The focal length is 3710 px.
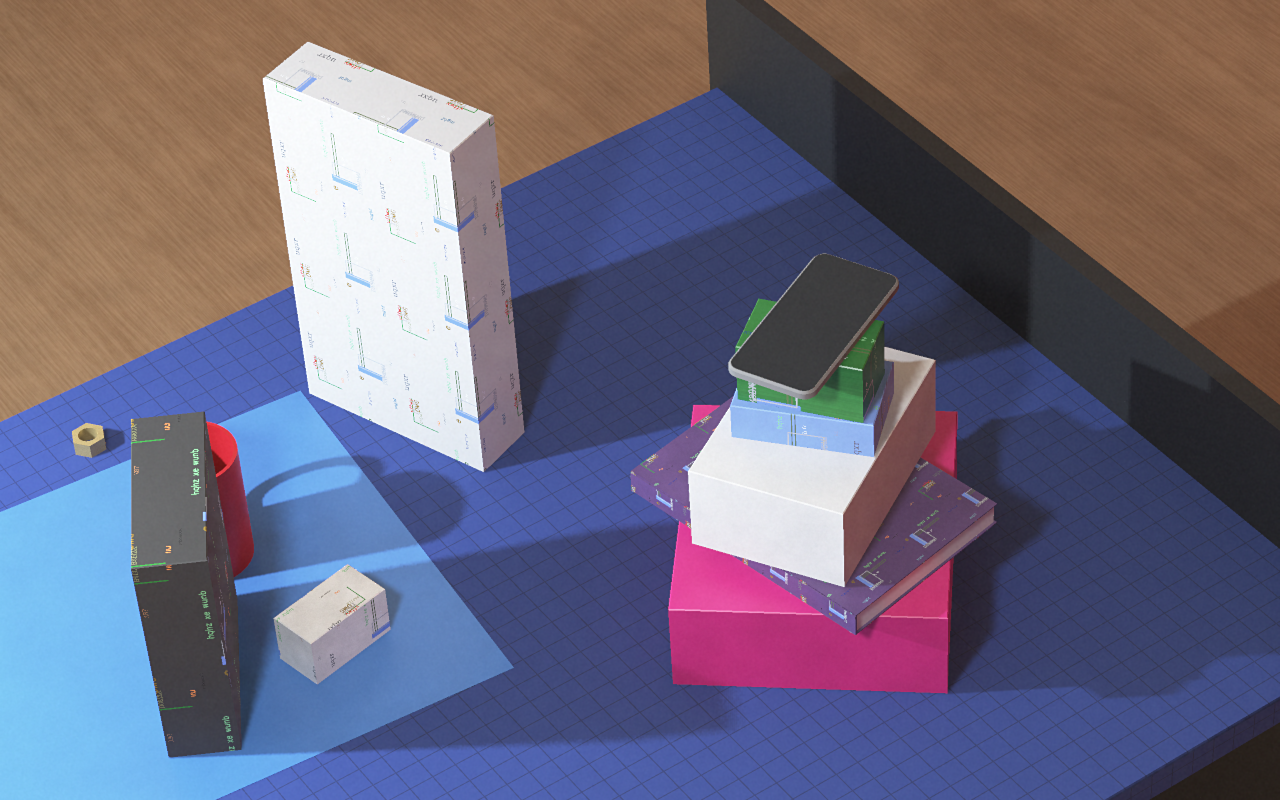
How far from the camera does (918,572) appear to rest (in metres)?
2.81

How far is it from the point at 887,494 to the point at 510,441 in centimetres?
38.4

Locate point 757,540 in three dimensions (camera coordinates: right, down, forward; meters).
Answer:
(0.089, 0.106, 2.797)

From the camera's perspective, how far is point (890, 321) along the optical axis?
10.399ft

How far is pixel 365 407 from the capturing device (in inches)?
122.08

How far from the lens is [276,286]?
421.0 cm

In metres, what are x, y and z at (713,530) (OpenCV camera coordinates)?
(0.056, 0.099, 2.812)

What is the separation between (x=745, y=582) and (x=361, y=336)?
0.42 m

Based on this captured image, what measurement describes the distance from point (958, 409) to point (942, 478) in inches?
8.64

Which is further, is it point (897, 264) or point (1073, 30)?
point (1073, 30)

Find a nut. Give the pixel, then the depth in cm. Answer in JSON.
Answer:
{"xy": [91, 435], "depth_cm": 310.6}

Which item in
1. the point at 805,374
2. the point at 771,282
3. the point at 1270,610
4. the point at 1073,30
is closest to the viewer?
the point at 805,374

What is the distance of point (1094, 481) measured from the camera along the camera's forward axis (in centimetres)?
301.1

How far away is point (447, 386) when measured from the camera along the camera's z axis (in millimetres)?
3013

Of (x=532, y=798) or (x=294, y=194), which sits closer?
(x=532, y=798)

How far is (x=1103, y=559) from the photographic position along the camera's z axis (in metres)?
2.94

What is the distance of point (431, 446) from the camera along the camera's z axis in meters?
3.08

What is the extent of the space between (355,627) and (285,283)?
1373 mm
